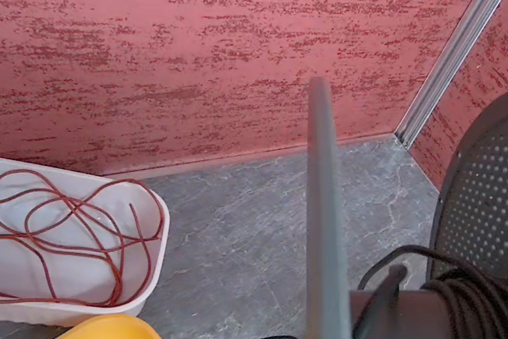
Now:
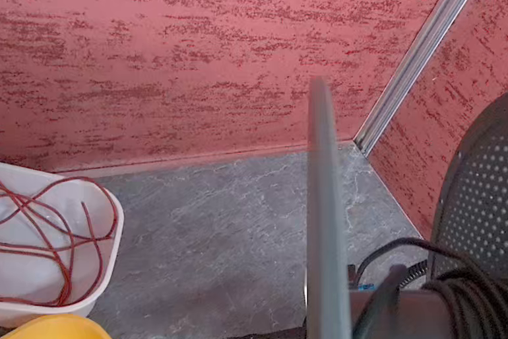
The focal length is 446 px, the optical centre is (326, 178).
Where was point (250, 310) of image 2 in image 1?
[295, 308]
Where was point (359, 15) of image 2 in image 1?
[398, 4]
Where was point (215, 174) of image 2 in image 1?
[257, 172]
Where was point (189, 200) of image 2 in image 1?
[232, 199]
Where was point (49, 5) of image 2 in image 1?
[93, 13]
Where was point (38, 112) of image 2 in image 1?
[87, 117]
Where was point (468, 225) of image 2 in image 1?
moved
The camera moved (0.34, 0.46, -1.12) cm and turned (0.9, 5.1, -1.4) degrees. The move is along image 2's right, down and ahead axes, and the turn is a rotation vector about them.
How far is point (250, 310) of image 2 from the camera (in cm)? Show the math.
In image 1: (295, 308)
Lens distortion: small, but non-square pixels can throw off triangulation
Depth by eye ≈ 60.5 cm
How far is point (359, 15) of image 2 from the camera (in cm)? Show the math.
In image 1: (398, 4)
Lens distortion: small, but non-square pixels can throw off triangulation
Depth by eye ≈ 72.4 cm
